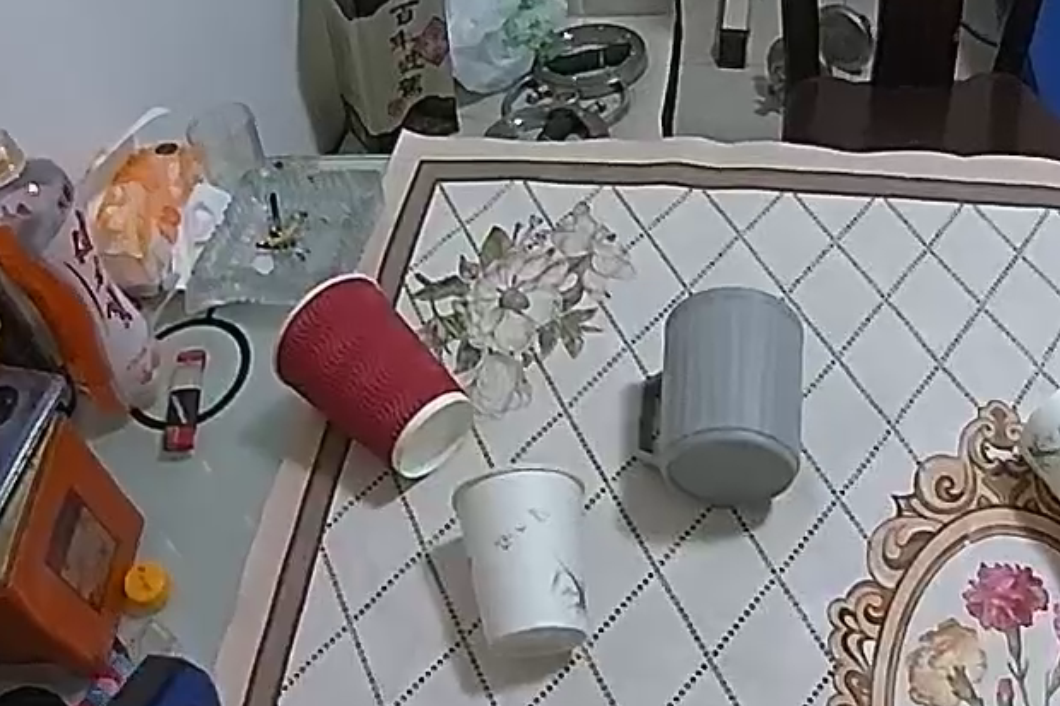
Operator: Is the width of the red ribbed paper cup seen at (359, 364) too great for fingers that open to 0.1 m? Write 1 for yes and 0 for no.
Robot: 0
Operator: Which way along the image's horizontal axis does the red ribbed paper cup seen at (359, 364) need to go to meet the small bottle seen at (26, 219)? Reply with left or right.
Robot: Left
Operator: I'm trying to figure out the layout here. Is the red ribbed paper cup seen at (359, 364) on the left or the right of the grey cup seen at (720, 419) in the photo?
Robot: Left
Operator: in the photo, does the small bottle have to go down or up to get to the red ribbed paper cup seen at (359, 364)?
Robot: Down
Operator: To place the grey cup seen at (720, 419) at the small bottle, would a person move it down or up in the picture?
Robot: Up
